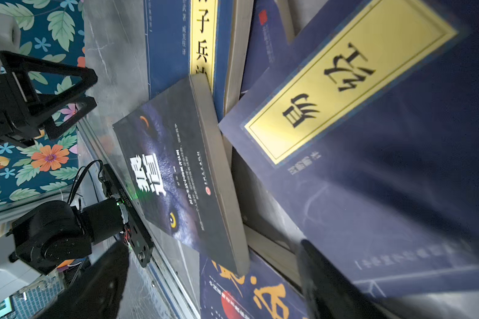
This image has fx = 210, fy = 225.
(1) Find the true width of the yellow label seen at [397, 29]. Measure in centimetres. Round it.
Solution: 3 centimetres
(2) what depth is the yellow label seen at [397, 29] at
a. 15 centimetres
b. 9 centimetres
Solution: b.
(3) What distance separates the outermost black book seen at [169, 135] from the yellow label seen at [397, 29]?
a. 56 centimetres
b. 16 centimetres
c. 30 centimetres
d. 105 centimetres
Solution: b.
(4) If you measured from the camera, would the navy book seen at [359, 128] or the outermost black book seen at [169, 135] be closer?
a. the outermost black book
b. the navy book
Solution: b.
